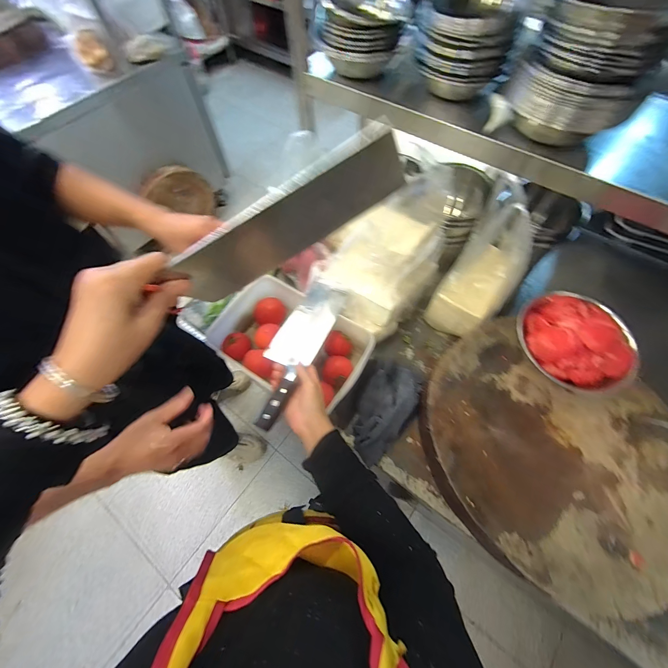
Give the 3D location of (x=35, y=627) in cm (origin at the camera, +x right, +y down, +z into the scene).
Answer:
(-104.1, 102.3, 103.7)

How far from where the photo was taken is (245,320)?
25.54 inches

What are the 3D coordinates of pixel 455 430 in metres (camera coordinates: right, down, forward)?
(0.200, 0.159, 0.490)

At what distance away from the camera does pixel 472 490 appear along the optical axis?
0.46m

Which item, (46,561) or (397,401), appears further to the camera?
(46,561)

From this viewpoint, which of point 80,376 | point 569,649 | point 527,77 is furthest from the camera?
point 569,649

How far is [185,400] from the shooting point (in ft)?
1.44

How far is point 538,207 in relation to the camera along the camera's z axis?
661 millimetres

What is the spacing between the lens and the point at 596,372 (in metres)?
0.48

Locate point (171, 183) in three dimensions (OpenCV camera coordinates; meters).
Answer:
(-0.800, -0.744, 1.466)

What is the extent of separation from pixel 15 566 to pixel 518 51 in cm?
203.7

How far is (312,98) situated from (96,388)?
0.69 meters

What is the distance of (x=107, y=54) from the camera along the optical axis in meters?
1.13

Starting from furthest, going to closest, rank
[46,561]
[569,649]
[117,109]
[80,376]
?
[117,109]
[46,561]
[569,649]
[80,376]

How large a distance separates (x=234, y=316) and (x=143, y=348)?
38.6cm

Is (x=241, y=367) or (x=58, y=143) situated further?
(x=58, y=143)

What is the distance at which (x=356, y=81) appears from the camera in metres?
0.60

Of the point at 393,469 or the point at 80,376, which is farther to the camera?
the point at 393,469

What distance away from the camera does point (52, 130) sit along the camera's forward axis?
1096mm

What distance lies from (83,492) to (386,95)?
0.83 m

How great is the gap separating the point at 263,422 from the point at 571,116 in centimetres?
64.9

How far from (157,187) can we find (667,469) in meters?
1.92

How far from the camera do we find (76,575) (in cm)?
110.6
